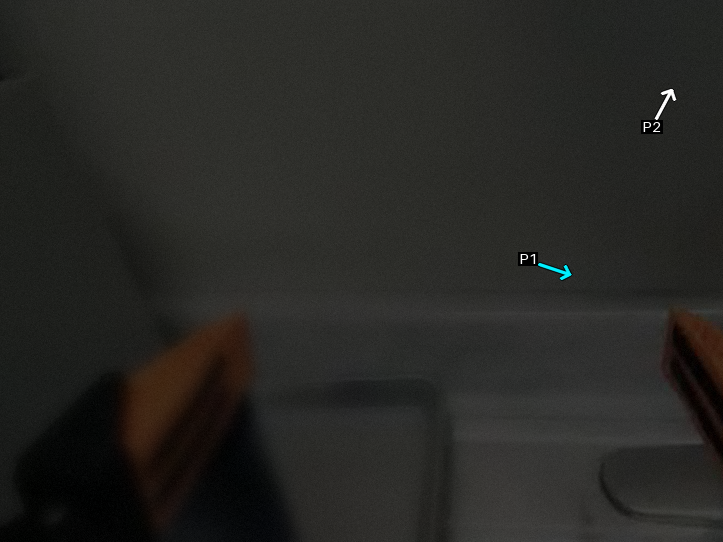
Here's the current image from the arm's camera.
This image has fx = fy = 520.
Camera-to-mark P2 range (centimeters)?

About 31.5 centimetres

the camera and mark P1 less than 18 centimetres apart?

Nope

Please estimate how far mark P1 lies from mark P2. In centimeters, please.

About 16.9 centimetres

